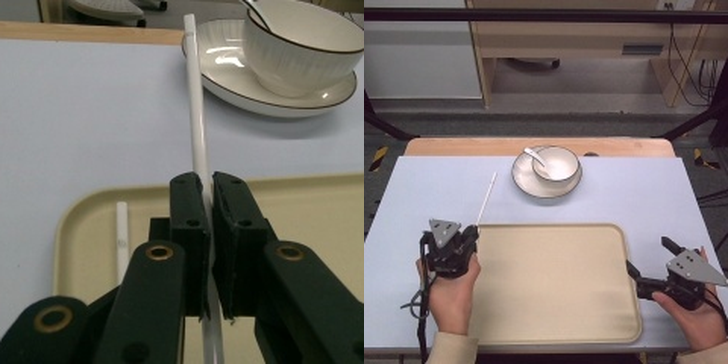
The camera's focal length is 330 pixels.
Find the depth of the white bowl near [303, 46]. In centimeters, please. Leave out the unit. 27
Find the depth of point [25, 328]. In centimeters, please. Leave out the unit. 5
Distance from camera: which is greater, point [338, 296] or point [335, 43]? point [335, 43]
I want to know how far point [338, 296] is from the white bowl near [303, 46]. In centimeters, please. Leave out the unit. 26
